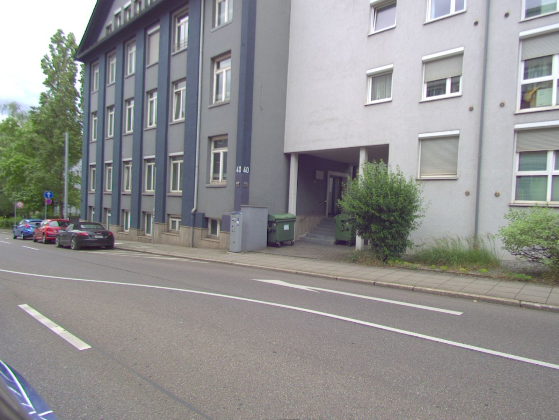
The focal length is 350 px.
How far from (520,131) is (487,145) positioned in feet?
3.14

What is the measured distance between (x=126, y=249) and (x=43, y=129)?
26275 millimetres

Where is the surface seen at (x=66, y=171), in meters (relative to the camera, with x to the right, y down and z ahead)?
(-21.43, -3.78, 35.97)

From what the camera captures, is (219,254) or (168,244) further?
(168,244)

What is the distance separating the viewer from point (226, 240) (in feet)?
51.1

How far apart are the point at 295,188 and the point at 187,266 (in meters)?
6.94

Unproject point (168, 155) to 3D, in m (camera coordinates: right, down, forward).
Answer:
(-6.13, -2.90, 19.55)

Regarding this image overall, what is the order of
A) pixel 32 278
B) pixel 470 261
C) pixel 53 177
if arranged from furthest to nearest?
1. pixel 53 177
2. pixel 470 261
3. pixel 32 278

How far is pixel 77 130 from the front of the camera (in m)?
38.0

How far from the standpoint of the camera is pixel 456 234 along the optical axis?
37.8 feet

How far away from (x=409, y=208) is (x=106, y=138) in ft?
75.7

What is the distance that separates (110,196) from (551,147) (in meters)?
24.8

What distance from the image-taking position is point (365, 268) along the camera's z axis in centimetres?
1026

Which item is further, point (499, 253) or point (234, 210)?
point (234, 210)

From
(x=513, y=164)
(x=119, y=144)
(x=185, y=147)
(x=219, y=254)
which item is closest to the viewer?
(x=513, y=164)

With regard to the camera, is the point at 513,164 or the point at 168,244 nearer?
the point at 513,164

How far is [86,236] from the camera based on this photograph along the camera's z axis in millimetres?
17154

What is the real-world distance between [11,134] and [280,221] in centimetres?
4403

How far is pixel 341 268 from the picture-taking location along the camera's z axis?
10.3 metres

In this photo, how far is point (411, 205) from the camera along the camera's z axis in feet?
33.8

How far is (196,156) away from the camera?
17.4 meters

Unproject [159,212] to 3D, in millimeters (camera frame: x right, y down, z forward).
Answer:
(-6682, 149, 19766)

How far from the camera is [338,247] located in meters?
15.5
